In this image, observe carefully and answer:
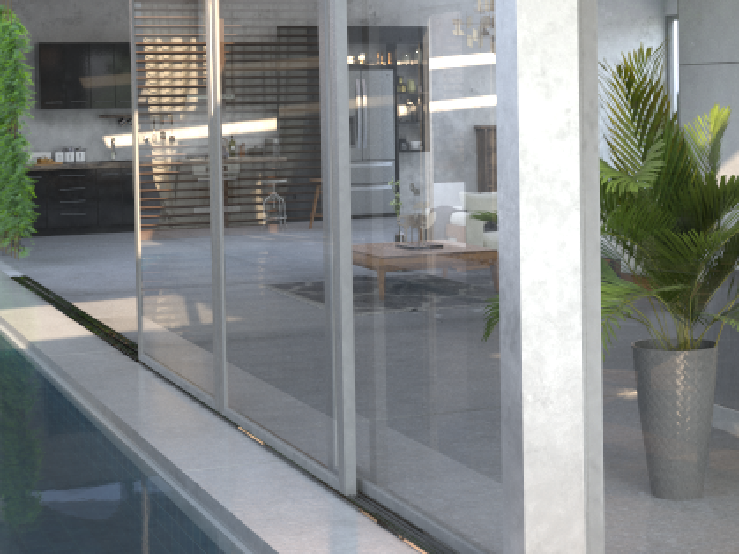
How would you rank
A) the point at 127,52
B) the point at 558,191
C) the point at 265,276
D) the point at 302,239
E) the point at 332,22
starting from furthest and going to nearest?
the point at 127,52 → the point at 265,276 → the point at 302,239 → the point at 332,22 → the point at 558,191

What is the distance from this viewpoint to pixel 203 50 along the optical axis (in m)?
7.94

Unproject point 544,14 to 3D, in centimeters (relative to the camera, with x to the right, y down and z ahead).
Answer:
(52, -78, 463)

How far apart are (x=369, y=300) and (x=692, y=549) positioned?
67.0 inches

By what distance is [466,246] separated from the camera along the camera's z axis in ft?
17.3

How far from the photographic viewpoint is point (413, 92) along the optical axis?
18.4 ft

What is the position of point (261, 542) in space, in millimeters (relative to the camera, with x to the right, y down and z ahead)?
(-384, 952, 5764)

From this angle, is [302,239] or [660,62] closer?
[660,62]

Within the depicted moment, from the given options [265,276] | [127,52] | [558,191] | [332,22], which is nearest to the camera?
[558,191]

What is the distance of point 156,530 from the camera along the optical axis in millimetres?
6145

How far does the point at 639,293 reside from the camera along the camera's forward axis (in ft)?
16.1

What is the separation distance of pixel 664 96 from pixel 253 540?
7.47 ft

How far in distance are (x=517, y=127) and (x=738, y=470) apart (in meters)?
1.39

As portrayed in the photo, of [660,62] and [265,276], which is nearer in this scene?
[660,62]

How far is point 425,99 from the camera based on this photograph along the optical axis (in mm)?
5516

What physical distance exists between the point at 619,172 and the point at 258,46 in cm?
267

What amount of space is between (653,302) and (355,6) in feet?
6.27

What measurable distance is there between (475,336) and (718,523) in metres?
0.99

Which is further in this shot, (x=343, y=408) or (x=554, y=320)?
(x=343, y=408)

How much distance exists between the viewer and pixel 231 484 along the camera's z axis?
21.6 feet

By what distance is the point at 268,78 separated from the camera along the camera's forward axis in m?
6.94

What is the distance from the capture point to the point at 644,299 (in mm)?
4915

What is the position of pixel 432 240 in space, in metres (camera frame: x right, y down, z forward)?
(0.23, -0.13, 5.54)
